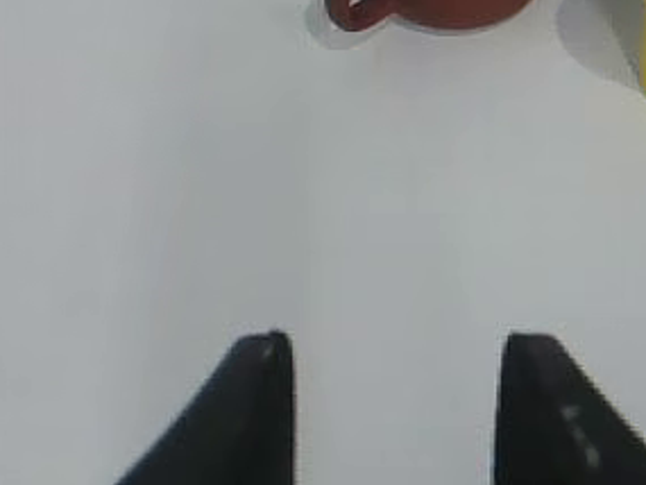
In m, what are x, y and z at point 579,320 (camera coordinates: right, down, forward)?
(0.092, 0.028, 0.402)

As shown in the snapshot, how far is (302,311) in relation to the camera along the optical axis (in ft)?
1.351

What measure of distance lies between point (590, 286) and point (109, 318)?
0.176 m

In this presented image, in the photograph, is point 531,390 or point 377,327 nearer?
point 531,390

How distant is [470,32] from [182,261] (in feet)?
0.560

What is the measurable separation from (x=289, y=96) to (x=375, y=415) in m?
0.156

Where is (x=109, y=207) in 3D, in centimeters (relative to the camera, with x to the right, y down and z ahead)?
(-8.4, -1.4, 44.7)

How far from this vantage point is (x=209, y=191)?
0.449 meters

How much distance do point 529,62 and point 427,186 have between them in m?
0.085

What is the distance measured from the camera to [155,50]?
0.501 metres

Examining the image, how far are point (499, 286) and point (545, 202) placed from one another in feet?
0.146

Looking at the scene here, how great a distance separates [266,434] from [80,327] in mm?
325

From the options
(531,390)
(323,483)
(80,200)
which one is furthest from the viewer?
(80,200)

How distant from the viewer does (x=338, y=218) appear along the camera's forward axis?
0.436m

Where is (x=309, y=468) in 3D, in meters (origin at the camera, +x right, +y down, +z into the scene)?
(-0.004, 0.073, 0.376)

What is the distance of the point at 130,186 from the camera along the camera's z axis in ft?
1.487

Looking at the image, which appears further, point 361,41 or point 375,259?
point 361,41

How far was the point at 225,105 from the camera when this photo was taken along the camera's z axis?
47.8 cm

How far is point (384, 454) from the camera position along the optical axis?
37.6 centimetres

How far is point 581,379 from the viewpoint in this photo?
10.4 centimetres

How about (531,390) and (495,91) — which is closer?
(531,390)

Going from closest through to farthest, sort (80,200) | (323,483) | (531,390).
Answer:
(531,390)
(323,483)
(80,200)

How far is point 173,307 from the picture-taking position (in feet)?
1.367
